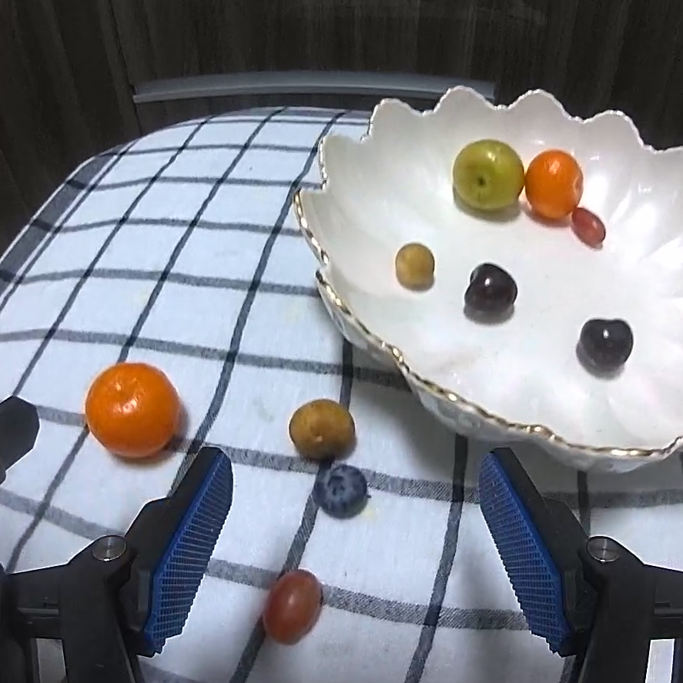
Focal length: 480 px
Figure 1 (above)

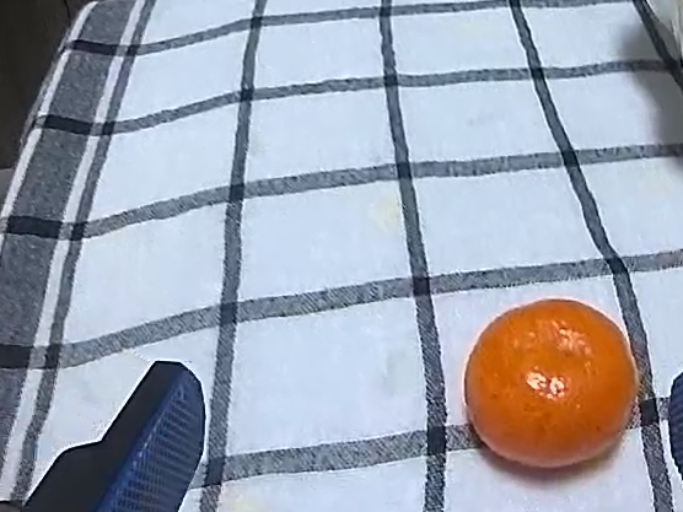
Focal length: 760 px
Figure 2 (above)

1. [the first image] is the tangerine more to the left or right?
left
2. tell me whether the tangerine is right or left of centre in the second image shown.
right
